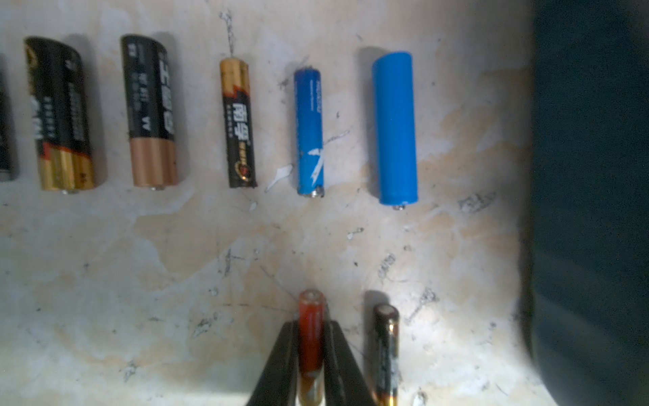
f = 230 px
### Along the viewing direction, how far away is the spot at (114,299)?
3.8 in.

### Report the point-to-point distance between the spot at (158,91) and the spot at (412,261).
4.4 in.

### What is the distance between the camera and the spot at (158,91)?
3.1 in.

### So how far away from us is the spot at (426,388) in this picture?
3.9 in.

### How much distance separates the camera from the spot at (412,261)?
3.7 in.

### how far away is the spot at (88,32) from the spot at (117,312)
4.2 in.

